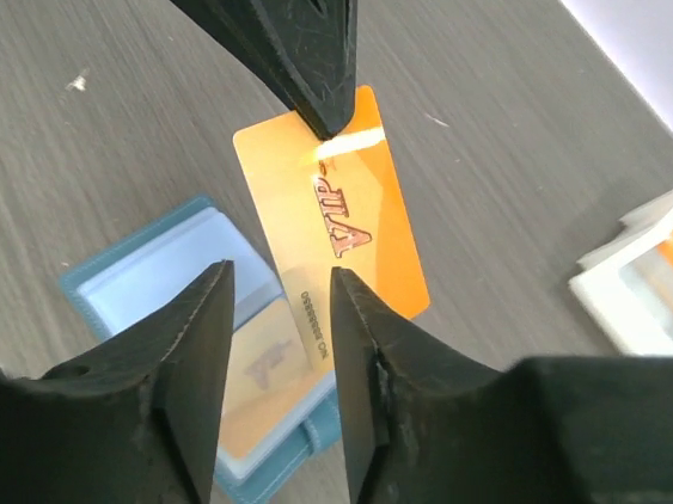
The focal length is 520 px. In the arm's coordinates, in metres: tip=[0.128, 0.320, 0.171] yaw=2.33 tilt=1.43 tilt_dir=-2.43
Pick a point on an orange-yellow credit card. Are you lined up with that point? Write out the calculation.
Orange-yellow credit card: pixel (324, 188)
Where the gripper would land, going straight down: (187, 394)
Offset right in the image ≈ 0.014 m
Offset up in the image ≈ 0.032 m
Image right, in the arm's axes = (cos(yaw), sin(yaw)) = (cos(2.33), sin(2.33)) = (-0.688, 0.725)
Image up, in the arm's axes = (-sin(yaw), cos(yaw)) = (-0.725, -0.688)
Move = offset right × image right + offset up × image up = 0.014 × (-0.688, 0.725) + 0.032 × (-0.725, -0.688) = (-0.033, -0.012) m
New position = tip + move = (0.128, 0.320) + (-0.033, -0.012) = (0.095, 0.308) m
Distance to move = √((-0.033)² + (-0.012)²) = 0.035 m
Lined up (within 0.02 m)? 0.035 ≥ 0.02, so no
